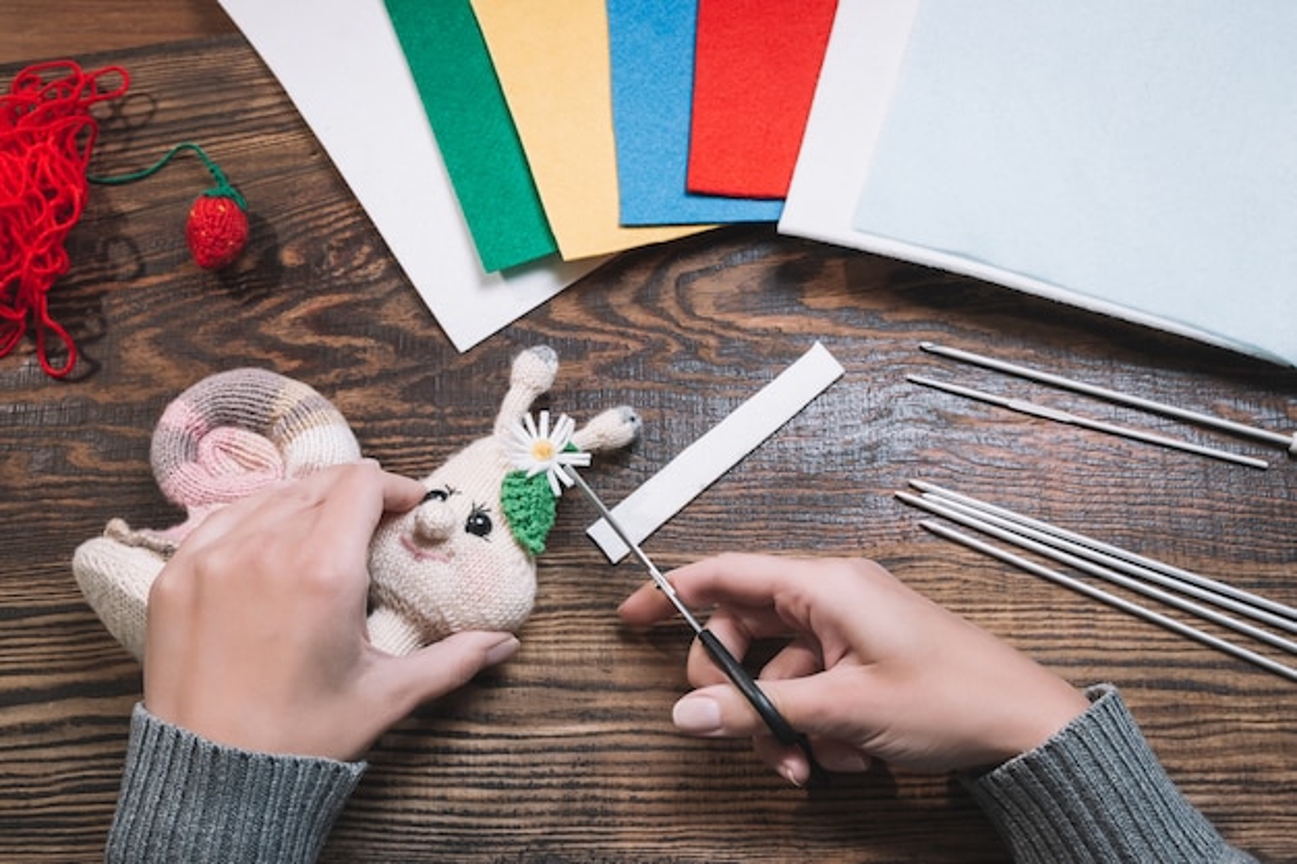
(1) What's the camera depth reading for the metal knitting needle at pixel <1084, 421>? Roughly is fine. Tell me briefly.
Solution: Roughly 69 cm from the viewpoint.
(2) The black scissors is how far from the camera? Roughly is fine. Tell me briefly.
Solution: It's roughly 64 cm from the lens.
(3) Measure the black scissors for me, longest side. Roughly is fine. Tell me briefly.
Solution: It comes to about 14 cm.
(4) The metal knitting needle at pixel <1084, 421> — how long is it? Roughly is fine. Tell me briefly.
Solution: My estimate is 15 cm.
(5) Based on this photo, what's the distance between the metal knitting needle at pixel <1084, 421> and the knitted amigurumi toy at pixel <405, 550>? Roughly is fine. Tell me briefly.
Solution: Estimated: 28 cm.
(6) Would a 1 cm slot accommodate the crocheted strawberry widthwise?
Solution: no
